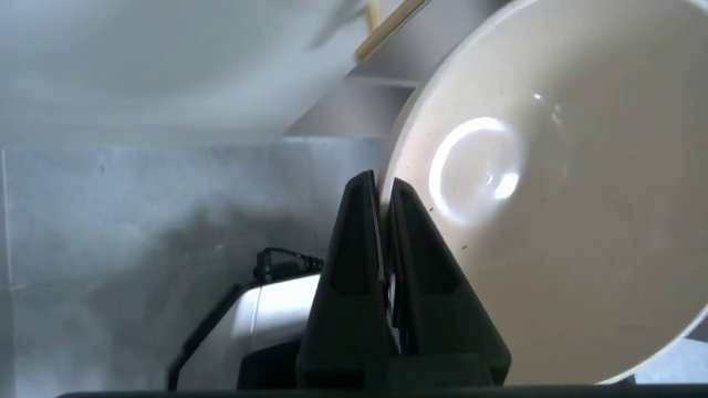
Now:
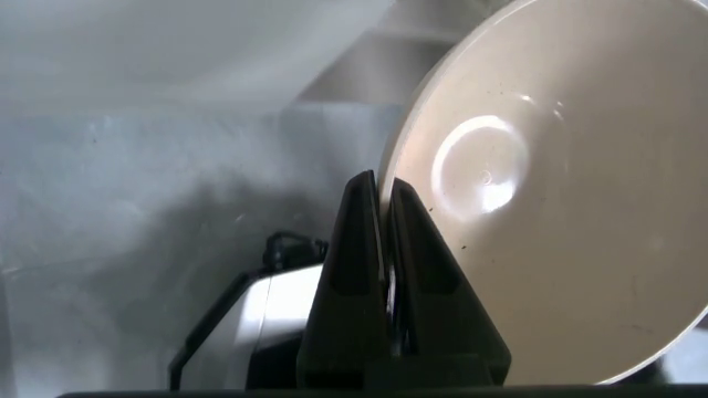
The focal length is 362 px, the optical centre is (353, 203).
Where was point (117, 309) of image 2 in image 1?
[115, 324]
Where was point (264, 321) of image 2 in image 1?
[256, 325]
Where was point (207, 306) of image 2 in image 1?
[199, 322]
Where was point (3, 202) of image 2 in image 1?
[16, 224]
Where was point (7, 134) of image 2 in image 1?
[24, 163]
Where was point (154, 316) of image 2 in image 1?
[149, 332]
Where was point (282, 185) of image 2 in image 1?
[270, 209]
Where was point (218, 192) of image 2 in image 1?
[212, 216]
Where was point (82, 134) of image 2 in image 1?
[91, 163]
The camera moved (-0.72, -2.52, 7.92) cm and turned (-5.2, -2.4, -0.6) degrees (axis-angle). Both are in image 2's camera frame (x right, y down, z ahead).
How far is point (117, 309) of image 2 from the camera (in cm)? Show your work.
Match in image 1: (115, 324)
Lens distortion: small
With the camera's turn undone = (115, 324) rotated by (5.2, 2.4, 0.6) degrees = (141, 284)
Disparity in y = 284 − 309 = -25 px
Pixels from centre = 284 − 203 = 81 px
Depth = (focal length × move down − pixels from centre × move ahead) / disparity = (362 × (-2.52) − 81 × 7.92) / (-25) = (-912.24 − 641.52) / (-25) = -1553.76 / (-25) = 62.2 cm
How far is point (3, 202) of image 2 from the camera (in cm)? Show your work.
Match in image 1: (16, 224)
Lens distortion: small
With the camera's turn undone = (16, 224) rotated by (5.2, 2.4, 0.6) degrees = (43, 188)
Disparity in x = 43 − 3 = 40 px
Pixels from centre = 43 − 353 = -310 px
Depth = (focal length × move right − pixels from centre × move ahead) / disparity = (362 × (-0.72) − (-310) × 7.92) / 40 = (-260.64 − (-2455.2)) / 40 = 2194.56 / 40 = 54.9 cm
